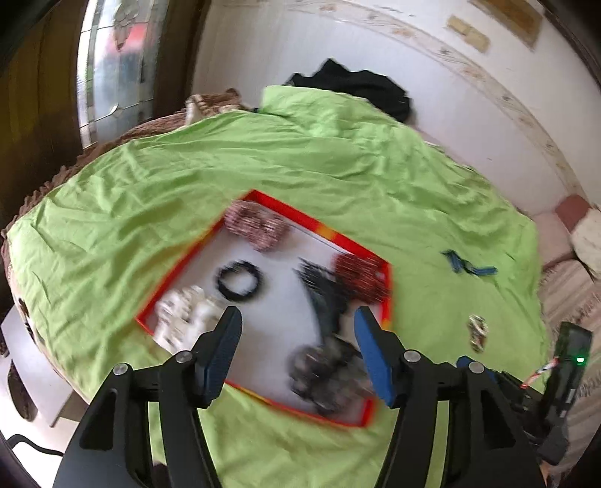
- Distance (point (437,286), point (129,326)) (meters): 0.516
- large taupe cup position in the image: No large taupe cup in this image
